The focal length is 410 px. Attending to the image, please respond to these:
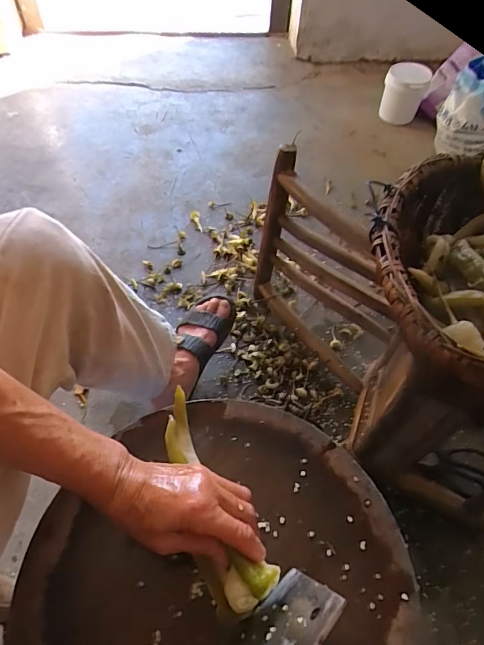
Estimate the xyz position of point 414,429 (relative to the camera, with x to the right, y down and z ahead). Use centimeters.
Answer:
(23.9, 14.8, 56.5)

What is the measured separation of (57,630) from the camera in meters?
0.343

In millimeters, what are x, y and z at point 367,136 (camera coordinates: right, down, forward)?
(417, -620, 1363)

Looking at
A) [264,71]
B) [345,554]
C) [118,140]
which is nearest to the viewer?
[345,554]

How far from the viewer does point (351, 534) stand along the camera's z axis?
0.391 meters

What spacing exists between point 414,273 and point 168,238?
718mm

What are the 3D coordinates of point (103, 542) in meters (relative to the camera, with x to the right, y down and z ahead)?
(-0.130, 0.207, 0.384)

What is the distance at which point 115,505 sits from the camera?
332 millimetres

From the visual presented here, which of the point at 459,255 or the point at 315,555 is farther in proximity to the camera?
the point at 459,255

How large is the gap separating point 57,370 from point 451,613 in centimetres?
64.9

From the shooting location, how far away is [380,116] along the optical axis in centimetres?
141.0

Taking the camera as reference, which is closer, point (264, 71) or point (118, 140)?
point (118, 140)

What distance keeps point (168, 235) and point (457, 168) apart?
70.5cm

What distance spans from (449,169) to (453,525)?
554 mm

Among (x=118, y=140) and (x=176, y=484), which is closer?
(x=176, y=484)

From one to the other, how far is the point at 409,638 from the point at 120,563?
0.259m

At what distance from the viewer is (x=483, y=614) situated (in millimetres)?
598

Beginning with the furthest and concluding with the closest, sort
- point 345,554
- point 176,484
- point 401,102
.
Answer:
point 401,102, point 345,554, point 176,484

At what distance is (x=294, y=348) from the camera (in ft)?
2.800

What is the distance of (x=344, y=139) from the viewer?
1.330m

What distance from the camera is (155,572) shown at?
37.2 cm

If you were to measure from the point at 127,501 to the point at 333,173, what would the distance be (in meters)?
1.230

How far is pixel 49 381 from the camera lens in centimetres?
38.2
